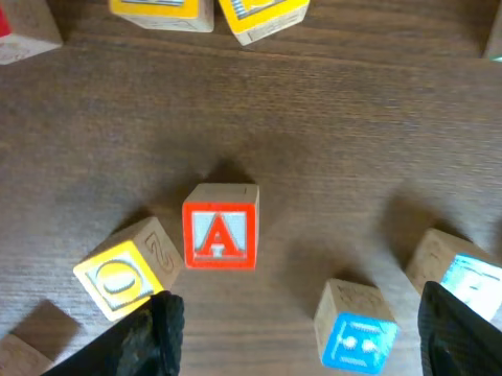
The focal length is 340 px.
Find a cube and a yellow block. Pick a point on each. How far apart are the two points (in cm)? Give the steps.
Cube: at (220, 209), depth ≈ 13.9 cm
Yellow block: at (257, 17), depth ≈ 12.1 cm
Gap in the image plane ≈ 7.2 cm
Depth gap = 13.9 - 12.1 = 1.8 cm
Total distance = √(gap in the image plane² + depth gap²) = √(7.2² + 1.8²) = 7.4 cm
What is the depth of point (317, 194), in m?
0.171
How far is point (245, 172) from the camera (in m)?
0.167
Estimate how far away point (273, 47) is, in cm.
15.2
